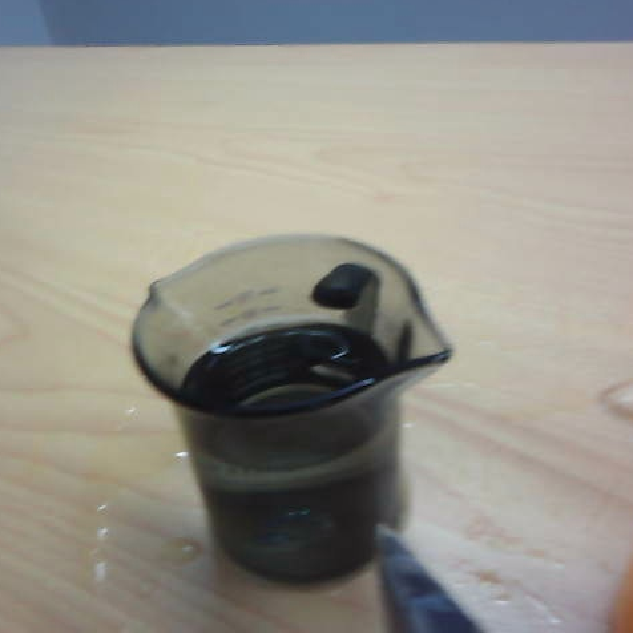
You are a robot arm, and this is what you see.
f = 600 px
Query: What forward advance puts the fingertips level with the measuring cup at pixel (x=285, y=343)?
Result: 0.06 metres
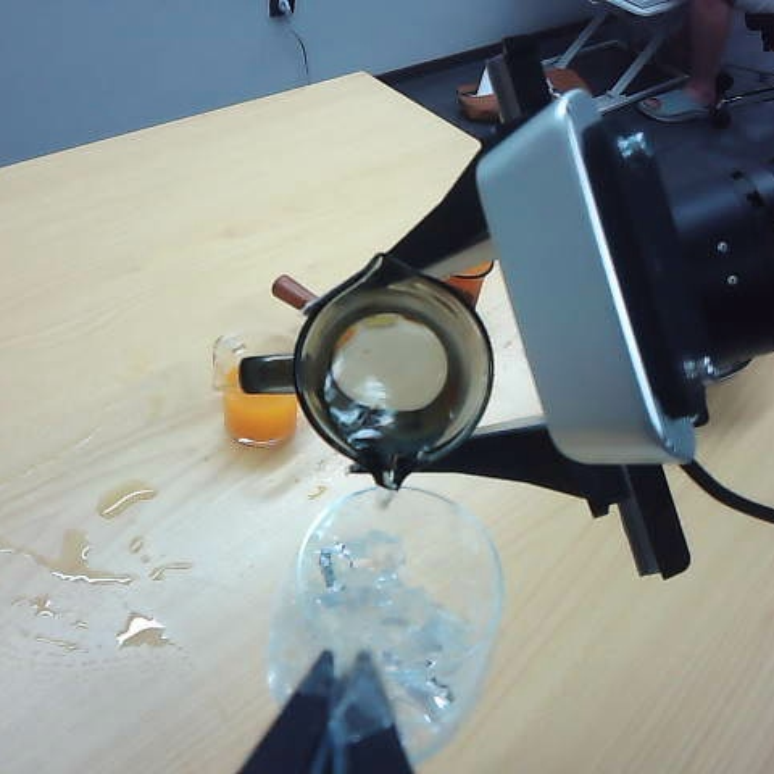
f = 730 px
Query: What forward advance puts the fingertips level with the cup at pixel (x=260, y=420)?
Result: 0.35 metres
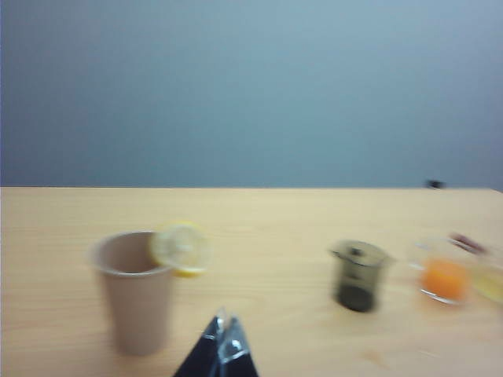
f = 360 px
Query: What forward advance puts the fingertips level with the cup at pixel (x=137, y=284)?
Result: 0.15 metres
